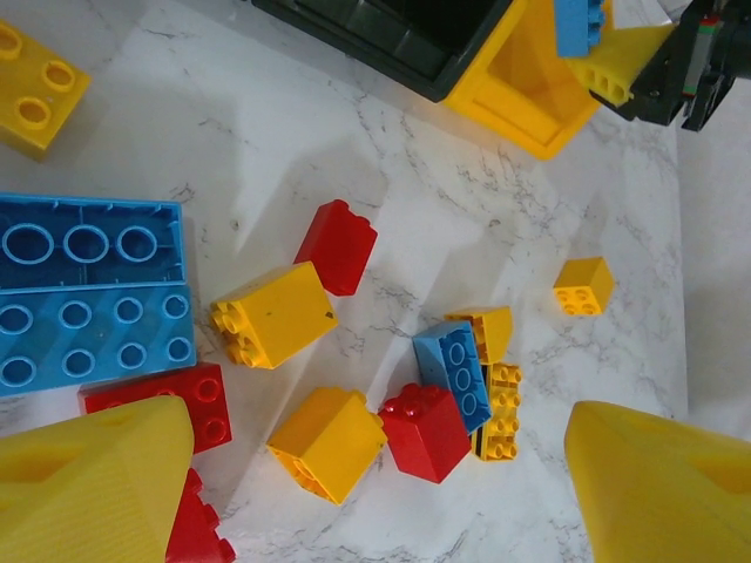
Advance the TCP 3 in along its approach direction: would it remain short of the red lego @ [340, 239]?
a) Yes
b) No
a) Yes
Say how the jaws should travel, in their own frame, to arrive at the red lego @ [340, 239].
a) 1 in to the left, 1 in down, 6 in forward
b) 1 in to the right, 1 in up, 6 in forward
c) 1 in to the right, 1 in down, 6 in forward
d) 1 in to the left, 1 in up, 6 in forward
a) 1 in to the left, 1 in down, 6 in forward
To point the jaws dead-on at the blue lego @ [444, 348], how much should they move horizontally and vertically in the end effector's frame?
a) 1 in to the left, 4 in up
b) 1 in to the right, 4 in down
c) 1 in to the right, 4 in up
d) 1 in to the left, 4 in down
b) 1 in to the right, 4 in down
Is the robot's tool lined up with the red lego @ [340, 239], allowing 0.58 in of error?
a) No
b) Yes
a) No
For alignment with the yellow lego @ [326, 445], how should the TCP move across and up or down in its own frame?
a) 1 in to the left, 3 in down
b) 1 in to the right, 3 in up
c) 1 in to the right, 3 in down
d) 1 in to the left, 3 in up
a) 1 in to the left, 3 in down
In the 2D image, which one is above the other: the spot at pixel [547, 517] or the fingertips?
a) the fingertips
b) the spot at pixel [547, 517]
a) the fingertips
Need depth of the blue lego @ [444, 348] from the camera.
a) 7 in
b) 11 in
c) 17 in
b) 11 in
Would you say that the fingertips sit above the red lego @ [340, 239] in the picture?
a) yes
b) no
b) no
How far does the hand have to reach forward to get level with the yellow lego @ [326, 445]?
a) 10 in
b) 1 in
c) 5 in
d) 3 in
d) 3 in
